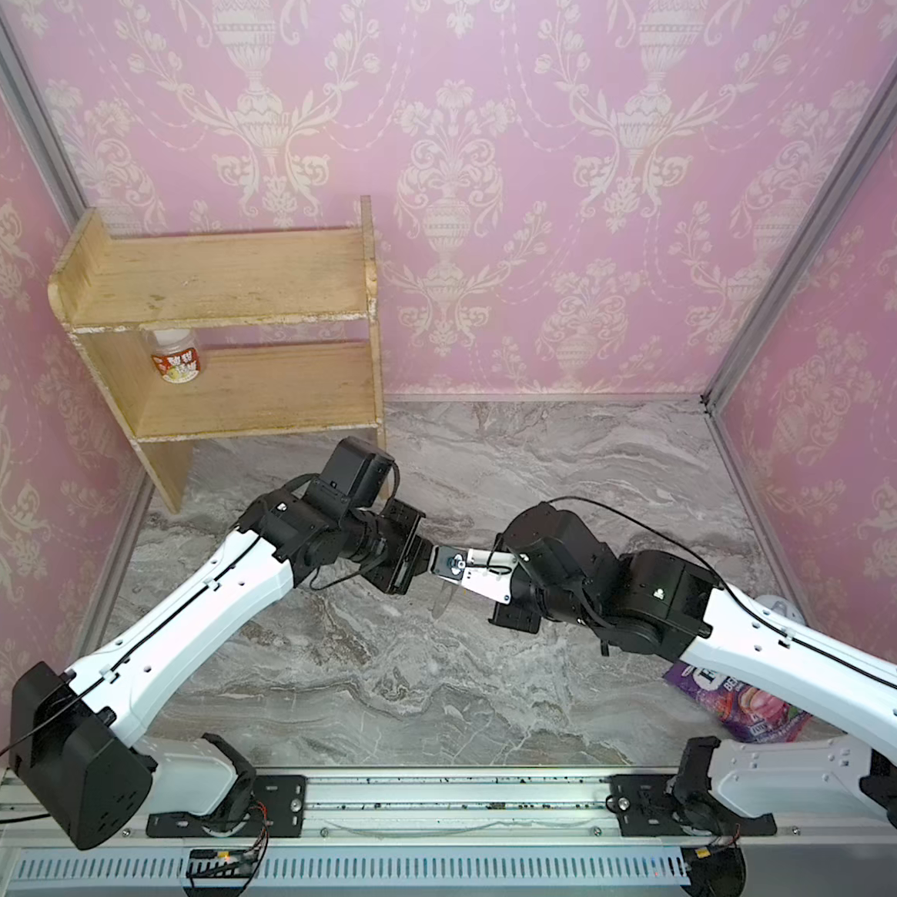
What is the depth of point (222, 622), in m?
0.475
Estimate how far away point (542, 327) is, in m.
1.137
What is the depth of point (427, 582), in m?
0.959
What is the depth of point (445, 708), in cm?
82.8
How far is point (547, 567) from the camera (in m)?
0.515
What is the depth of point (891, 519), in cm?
82.0
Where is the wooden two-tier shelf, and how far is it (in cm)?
(239, 334), 115.7 cm
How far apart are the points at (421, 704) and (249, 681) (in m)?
0.260
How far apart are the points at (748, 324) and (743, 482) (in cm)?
31.1
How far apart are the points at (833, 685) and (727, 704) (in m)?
0.441
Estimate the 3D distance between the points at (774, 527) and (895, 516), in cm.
26.7
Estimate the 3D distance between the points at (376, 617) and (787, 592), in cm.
69.9
